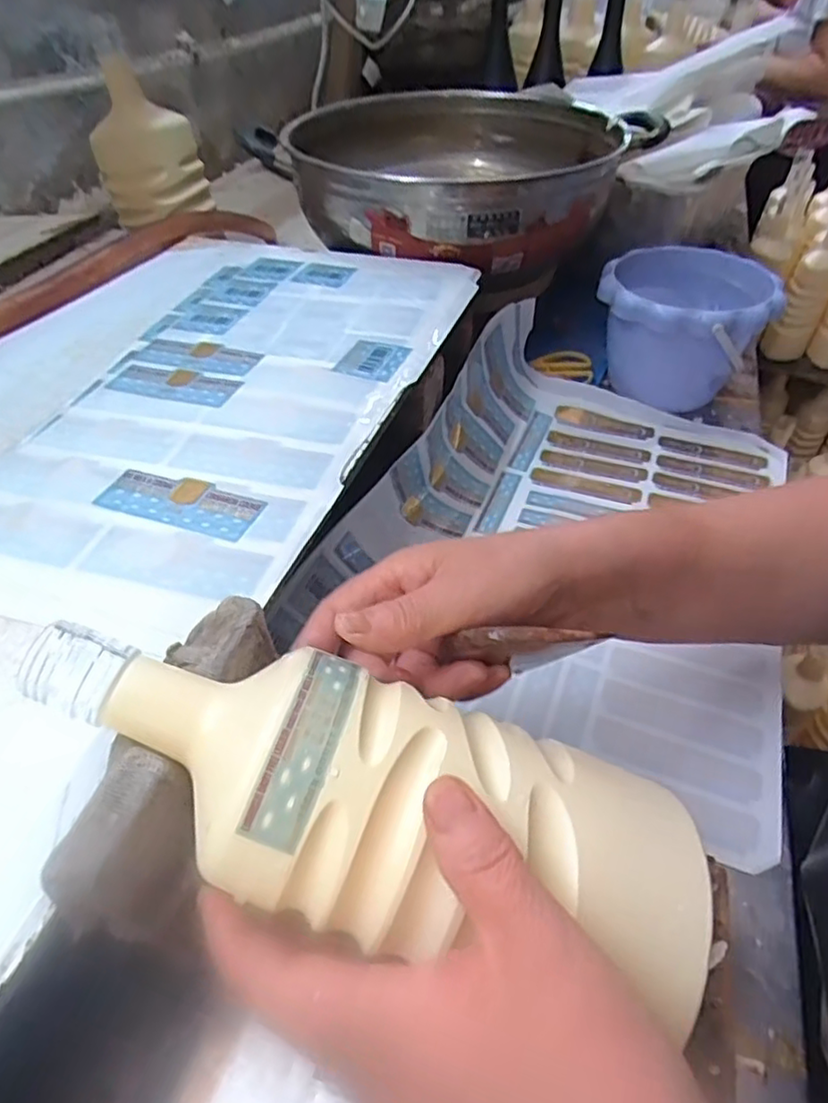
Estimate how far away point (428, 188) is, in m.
0.572
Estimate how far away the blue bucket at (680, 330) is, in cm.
59.2
